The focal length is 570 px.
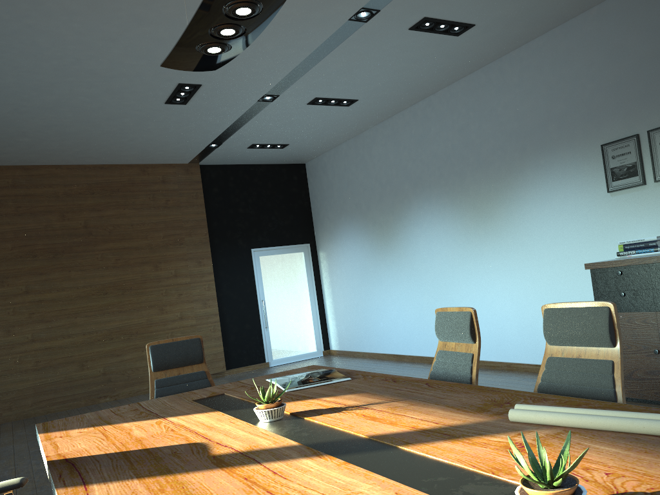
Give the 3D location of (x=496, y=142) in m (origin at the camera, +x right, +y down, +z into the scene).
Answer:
(2.00, -1.58, 6.86)

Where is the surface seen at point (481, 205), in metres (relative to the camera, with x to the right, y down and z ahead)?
(1.90, -0.86, 7.19)

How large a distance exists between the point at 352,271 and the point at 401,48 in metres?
4.62

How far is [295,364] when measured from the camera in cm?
1024

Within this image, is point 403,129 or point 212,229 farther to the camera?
point 212,229

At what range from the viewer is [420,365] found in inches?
329

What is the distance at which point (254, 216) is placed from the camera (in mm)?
10405

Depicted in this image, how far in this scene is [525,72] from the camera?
6.40m

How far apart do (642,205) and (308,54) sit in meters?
3.59

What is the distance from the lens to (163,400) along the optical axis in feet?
11.2

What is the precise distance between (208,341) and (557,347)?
765 cm

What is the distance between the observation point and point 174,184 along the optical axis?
31.6 feet

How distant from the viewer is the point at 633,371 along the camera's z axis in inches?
192

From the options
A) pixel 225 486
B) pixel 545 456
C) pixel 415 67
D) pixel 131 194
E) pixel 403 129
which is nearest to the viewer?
pixel 545 456

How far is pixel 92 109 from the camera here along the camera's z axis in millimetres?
6606

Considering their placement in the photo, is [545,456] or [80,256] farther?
[80,256]

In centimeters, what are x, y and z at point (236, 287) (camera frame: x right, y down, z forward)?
(-166, 23, 1013)

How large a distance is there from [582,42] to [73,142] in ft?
20.9

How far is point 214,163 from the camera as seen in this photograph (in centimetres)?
1001

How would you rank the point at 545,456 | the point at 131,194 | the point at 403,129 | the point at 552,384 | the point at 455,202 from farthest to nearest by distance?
the point at 131,194 > the point at 403,129 > the point at 455,202 > the point at 552,384 > the point at 545,456

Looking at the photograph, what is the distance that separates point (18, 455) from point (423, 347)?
5.35 meters

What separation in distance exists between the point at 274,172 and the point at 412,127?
3.36m

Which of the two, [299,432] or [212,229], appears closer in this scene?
[299,432]
